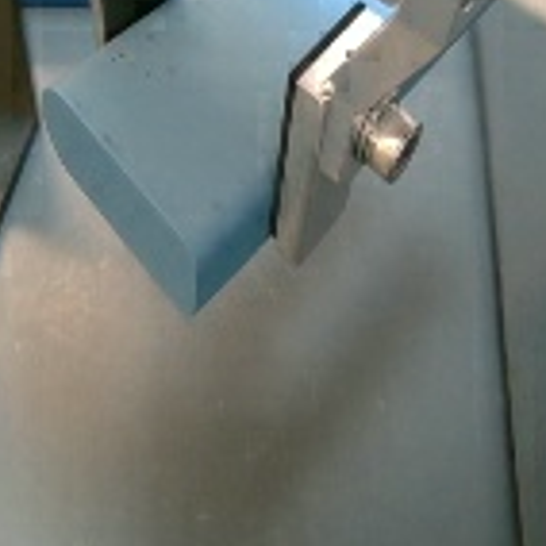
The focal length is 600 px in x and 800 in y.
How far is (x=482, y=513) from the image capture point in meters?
0.216

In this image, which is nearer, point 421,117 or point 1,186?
point 1,186

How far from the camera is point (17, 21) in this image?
236 millimetres

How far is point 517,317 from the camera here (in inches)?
9.49

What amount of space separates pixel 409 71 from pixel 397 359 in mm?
141

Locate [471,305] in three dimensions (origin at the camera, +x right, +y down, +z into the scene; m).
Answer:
(0.079, 0.010, 0.256)

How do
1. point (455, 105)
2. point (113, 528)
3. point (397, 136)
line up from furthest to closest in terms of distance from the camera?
point (455, 105) → point (113, 528) → point (397, 136)

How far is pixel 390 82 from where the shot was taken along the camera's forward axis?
111 millimetres

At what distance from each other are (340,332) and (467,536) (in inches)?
2.69

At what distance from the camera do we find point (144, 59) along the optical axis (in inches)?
5.47

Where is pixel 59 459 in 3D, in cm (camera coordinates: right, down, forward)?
(-7.4, 4.9, 20.2)

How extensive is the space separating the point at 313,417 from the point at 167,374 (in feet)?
0.179

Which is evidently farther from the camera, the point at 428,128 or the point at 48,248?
the point at 428,128

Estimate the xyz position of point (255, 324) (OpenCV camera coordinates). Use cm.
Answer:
(-0.7, 1.5, 23.8)

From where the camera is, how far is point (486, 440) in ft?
0.750

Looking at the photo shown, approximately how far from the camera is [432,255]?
266 millimetres

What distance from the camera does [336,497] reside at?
211 mm

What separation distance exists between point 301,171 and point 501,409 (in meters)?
0.148

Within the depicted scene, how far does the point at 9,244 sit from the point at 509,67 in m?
0.240

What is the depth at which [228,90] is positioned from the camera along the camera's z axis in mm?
138

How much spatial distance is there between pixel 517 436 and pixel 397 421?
0.039 meters

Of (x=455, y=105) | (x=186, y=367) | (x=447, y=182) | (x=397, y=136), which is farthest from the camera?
(x=455, y=105)
